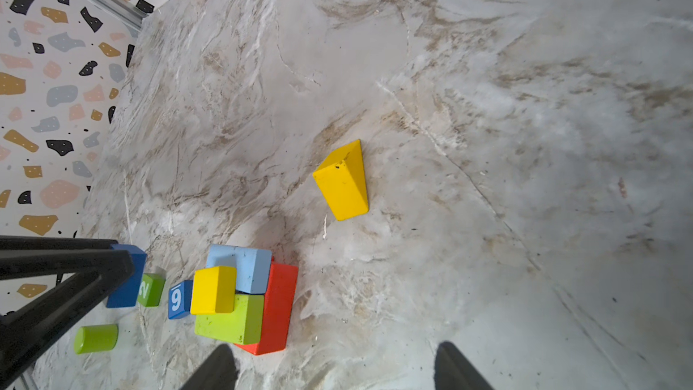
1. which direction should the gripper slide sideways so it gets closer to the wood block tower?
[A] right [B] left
[B] left
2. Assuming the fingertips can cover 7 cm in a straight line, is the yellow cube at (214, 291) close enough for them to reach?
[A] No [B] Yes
[A] No
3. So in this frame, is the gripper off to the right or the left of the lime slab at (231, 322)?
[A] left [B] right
[B] right
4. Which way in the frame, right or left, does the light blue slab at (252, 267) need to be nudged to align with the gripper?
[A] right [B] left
[A] right
